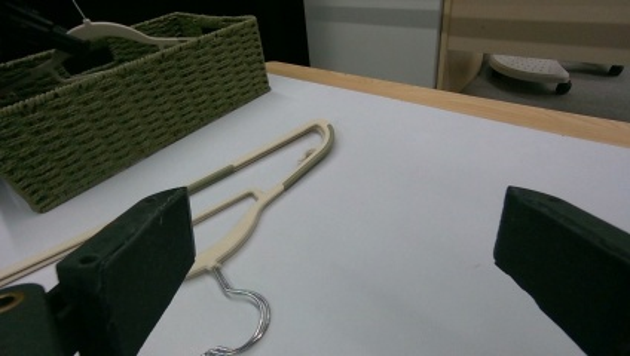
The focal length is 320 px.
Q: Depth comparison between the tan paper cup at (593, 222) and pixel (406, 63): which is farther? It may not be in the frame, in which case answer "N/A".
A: N/A
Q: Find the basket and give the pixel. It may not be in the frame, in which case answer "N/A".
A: (135, 104)
